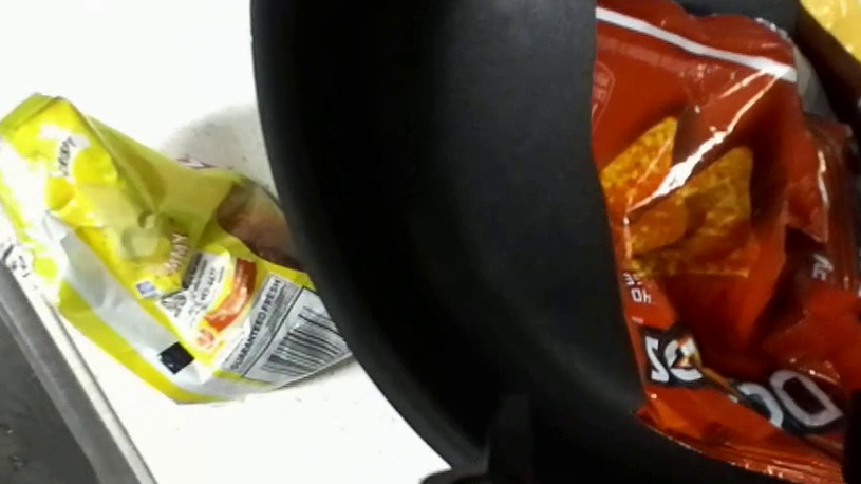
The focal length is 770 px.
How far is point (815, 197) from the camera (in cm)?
18.3
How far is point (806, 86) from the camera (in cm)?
18.0
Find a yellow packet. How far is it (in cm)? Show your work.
Location: (150, 263)
Edges: (95, 342), (227, 171)
Apparent size = √((227 − 95)² + (342 − 171)²) = 216 px
Real size ≈ 7.6 cm
Distance = focal length × real size ÷ apparent size = 770 × 7.6 ÷ 216 = 27.1 cm
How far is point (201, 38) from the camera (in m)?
0.29
